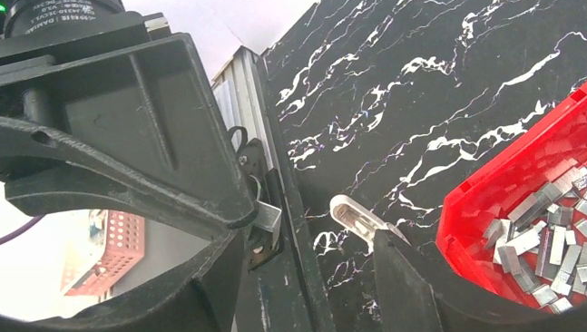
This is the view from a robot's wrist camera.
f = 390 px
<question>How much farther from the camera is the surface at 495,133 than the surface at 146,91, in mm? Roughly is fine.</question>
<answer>Roughly 191 millimetres farther from the camera.</answer>
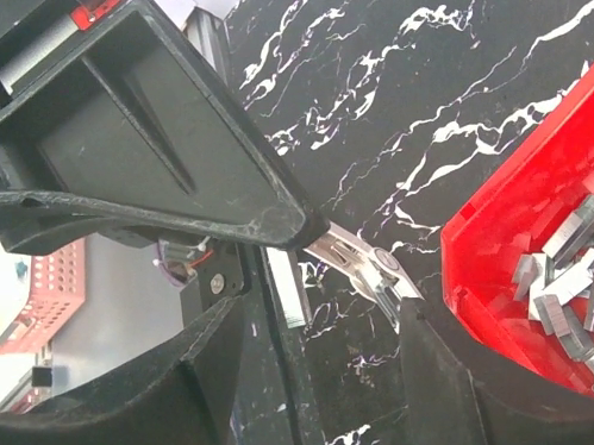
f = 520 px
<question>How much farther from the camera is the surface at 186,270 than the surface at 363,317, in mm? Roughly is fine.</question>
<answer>Roughly 203 millimetres farther from the camera.</answer>
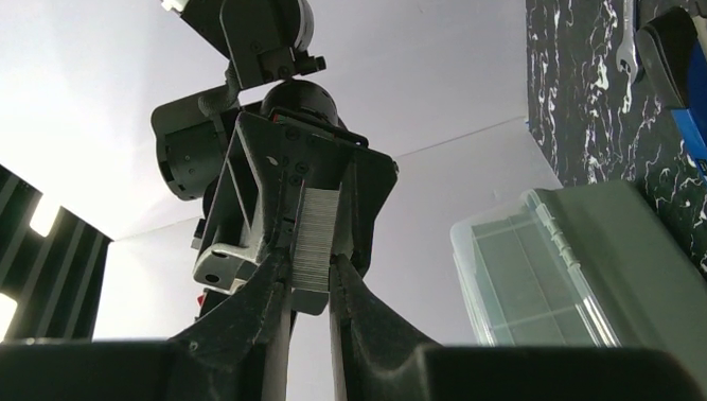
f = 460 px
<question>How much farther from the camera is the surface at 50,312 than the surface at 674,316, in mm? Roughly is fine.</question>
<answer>Roughly 2189 millimetres farther from the camera.</answer>
